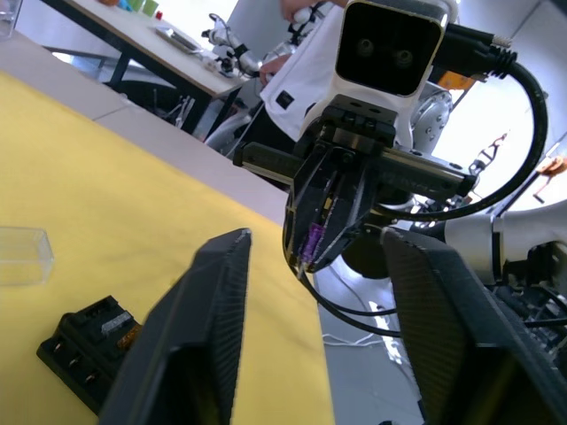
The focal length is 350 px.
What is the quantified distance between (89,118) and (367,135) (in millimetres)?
507

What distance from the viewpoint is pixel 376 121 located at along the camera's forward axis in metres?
0.163

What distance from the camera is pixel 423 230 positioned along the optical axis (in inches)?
13.53

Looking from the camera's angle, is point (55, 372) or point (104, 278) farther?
point (104, 278)

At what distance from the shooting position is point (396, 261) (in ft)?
0.300

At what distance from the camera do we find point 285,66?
3.568 feet

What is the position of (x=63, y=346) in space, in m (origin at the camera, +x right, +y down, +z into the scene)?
(-0.126, 0.078, 0.199)

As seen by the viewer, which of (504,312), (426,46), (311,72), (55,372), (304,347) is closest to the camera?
(504,312)

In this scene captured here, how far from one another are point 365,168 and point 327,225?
4.5cm

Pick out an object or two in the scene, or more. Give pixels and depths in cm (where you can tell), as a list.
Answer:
- clear cover [22, 256]
- fuse box [93, 342]: 19.8 cm
- purple fuse [311, 241]: 12.1 cm

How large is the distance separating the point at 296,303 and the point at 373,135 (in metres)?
0.292

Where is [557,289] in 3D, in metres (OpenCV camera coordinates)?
(0.208, 0.059, 0.258)

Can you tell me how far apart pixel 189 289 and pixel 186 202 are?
0.414 meters

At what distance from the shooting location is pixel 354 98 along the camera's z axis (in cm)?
17.0

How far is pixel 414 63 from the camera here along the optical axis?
0.483 feet

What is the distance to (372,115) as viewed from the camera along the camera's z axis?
16.5 cm

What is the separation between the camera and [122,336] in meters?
0.211

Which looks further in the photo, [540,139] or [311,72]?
[311,72]
